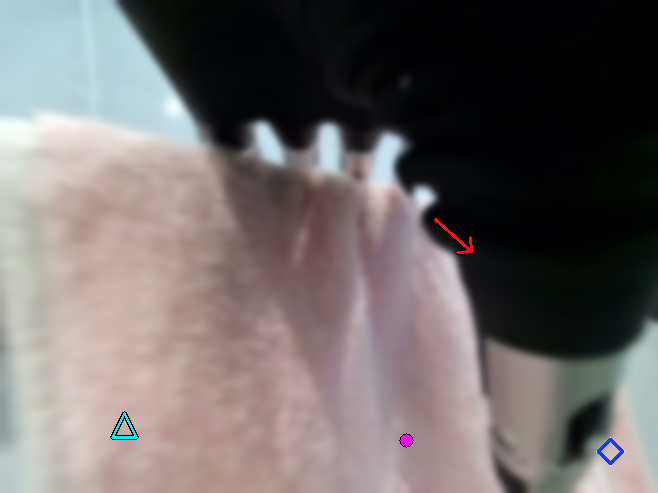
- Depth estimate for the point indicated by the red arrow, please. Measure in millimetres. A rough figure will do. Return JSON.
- {"value_mm": 60}
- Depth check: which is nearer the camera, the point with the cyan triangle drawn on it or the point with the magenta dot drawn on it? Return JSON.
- {"value": "point with the cyan triangle drawn on it"}
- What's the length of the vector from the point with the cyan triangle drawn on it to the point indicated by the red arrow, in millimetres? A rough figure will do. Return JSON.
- {"value_mm": 109}
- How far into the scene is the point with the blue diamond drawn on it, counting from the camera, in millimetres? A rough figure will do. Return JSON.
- {"value_mm": 239}
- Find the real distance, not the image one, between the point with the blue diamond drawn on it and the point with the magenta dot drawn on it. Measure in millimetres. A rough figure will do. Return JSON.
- {"value_mm": 191}
